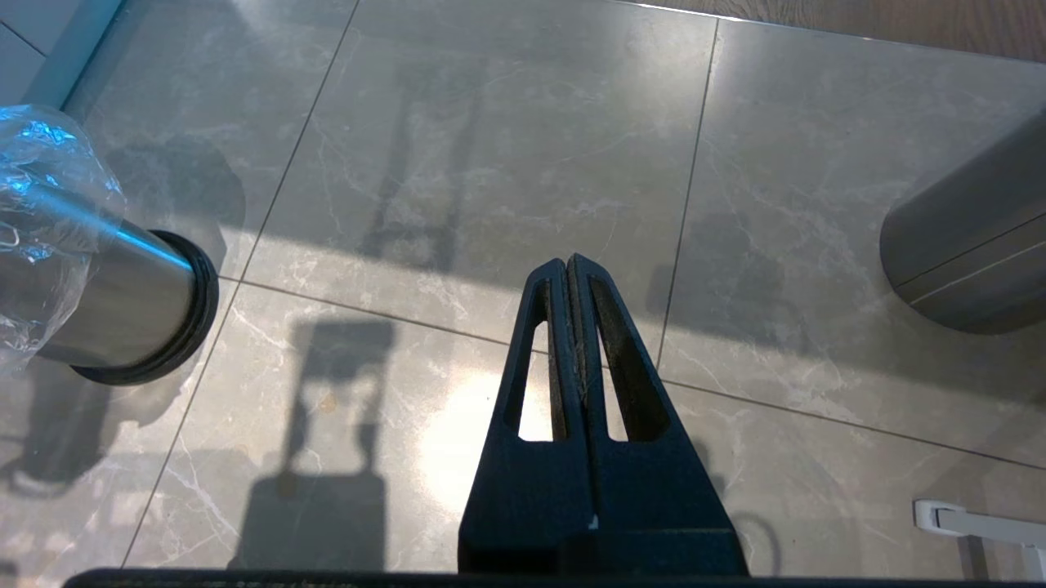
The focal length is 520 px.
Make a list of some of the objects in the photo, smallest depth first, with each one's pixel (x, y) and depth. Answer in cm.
- clear plastic bag: [59, 202]; 51.3 cm
- gray cylindrical bin: [967, 251]; 57.1 cm
- metal trash can: [149, 300]; 63.8 cm

